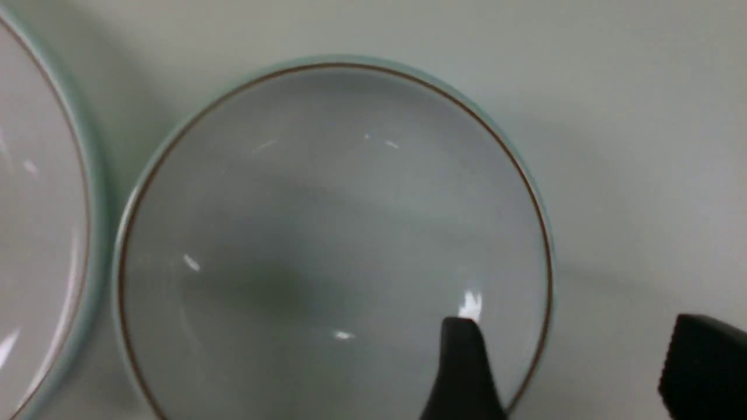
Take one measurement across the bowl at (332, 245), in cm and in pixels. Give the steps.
Actual size: about 15.6 cm
Edge pixels: (118, 238), (550, 238)
Size in pixels = 550 - 118 = 432 px
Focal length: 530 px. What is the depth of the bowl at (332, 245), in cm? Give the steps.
Depth = focal length * actual size / size in pixels = 530 * 15.6 / 432 = 19.1 cm
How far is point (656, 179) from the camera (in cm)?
20.7
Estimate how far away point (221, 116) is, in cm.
18.9
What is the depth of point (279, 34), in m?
0.19
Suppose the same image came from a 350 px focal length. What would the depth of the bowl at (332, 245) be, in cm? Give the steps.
Depth = focal length * actual size / size in pixels = 350 * 15.6 / 432 = 12.6 cm
